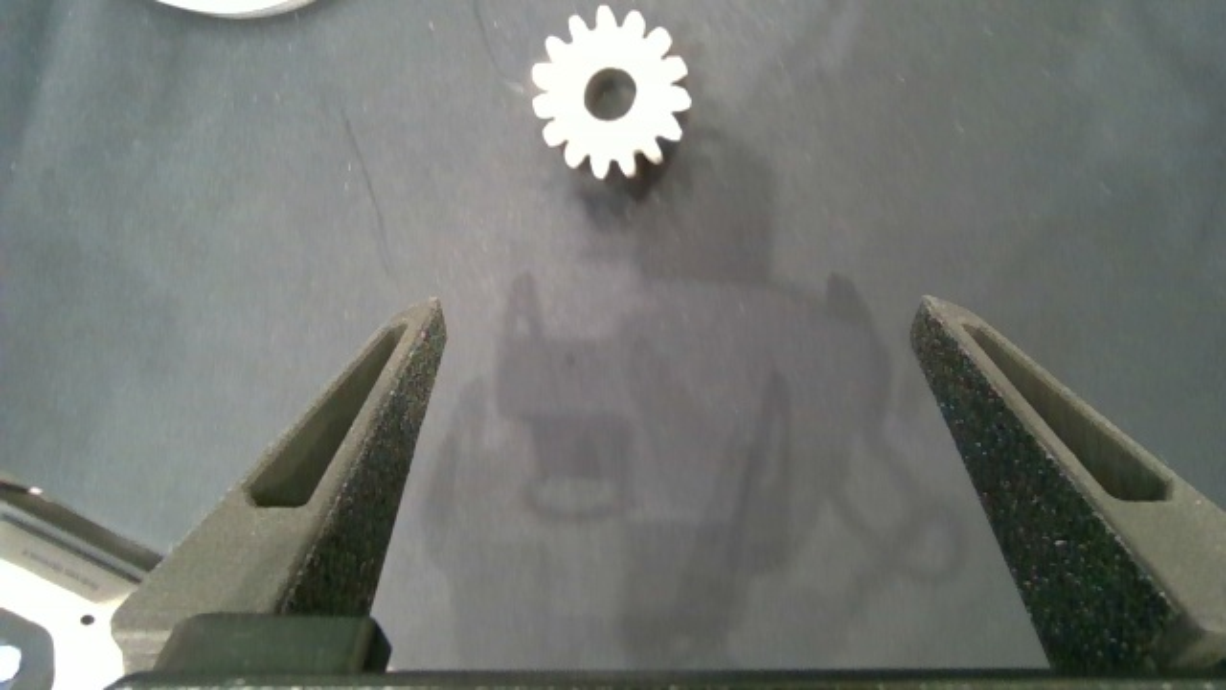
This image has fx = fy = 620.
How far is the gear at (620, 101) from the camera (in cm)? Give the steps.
True size ≈ 3.7 cm
Edges: (556, 37), (656, 137)
Apparent size = √((656 − 556)² + (137 − 37)²) = 141 px
Distance = focal length × true size / apparent size = 620 × 3.7 / 141 = 16.3 cm
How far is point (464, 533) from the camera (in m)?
0.235
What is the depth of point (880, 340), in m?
0.201
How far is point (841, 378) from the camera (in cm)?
20.5
